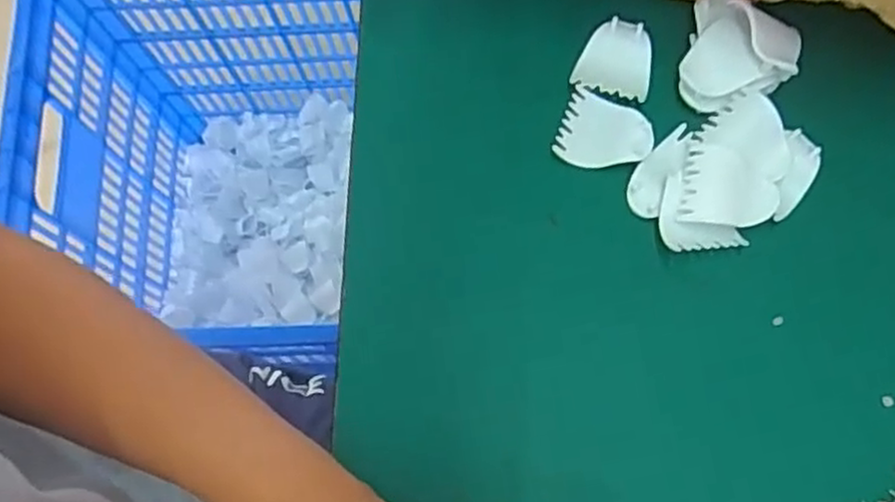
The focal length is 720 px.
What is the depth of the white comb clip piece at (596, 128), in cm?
36.1
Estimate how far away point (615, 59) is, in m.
0.37
